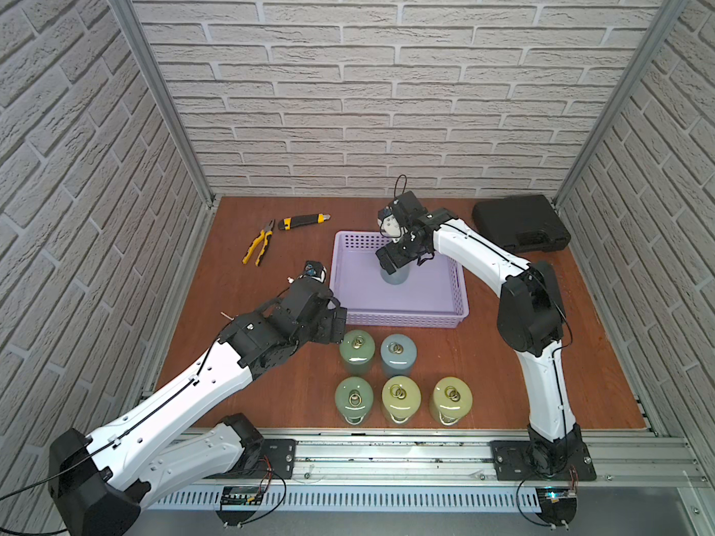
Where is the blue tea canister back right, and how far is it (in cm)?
(398, 351), 80.9 cm
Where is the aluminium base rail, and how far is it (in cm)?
(354, 471), 74.7 cm
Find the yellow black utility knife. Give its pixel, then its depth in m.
(284, 224), 1.139 m
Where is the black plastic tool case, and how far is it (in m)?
(528, 223), 1.100 m
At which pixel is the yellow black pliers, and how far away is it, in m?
(264, 236), 1.106 m
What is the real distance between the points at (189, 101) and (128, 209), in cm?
34.7
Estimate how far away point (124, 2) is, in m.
0.791
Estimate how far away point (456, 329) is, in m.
0.937
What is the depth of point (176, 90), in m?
0.970
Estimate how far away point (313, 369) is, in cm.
88.0
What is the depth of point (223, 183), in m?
1.221
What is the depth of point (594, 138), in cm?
104.9
